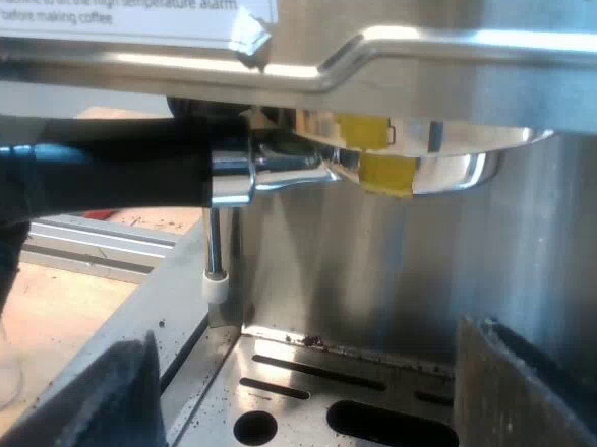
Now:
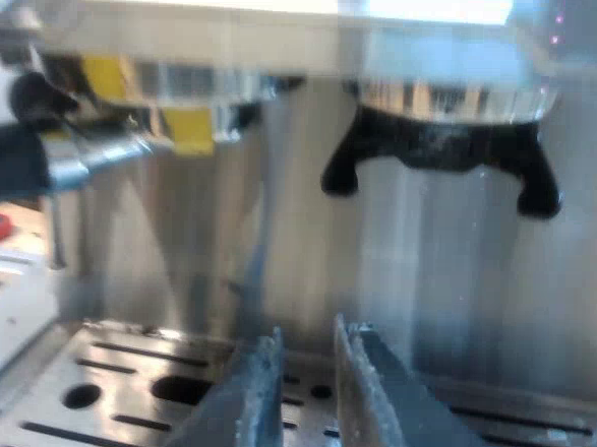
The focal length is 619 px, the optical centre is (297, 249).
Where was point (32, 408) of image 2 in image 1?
[204, 444]
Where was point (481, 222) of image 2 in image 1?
out of view
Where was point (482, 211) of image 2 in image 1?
out of view
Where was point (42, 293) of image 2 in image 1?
[186, 287]
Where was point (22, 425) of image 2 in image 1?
out of view
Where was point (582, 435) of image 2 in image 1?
out of view
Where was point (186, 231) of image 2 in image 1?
[364, 240]
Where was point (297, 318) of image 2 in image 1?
hidden
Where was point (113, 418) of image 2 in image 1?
out of view
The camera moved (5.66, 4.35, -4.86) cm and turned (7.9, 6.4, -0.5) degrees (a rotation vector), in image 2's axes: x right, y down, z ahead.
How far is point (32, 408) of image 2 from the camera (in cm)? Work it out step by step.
In image 1: (204, 444)
Lens distortion: small
Corrected for the turn = (204, 444) rotated by (-7.9, -6.4, 0.5) degrees = (122, 548)
Parallax in y = 548 - 408 = 140 px
Pixels from centre = 548 - 249 = 299 px
Depth = (focal length * move down - pixels from centre * move ahead) / parallax = (619 * 4.35 - 299 * (-4.86)) / 140 = (2692.65 - (-1453.14)) / 140 = 4145.79 / 140 = 29.6 cm
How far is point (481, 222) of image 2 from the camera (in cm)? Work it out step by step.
In image 1: out of view, so can't triangulate
Depth ≈ 29.6 cm
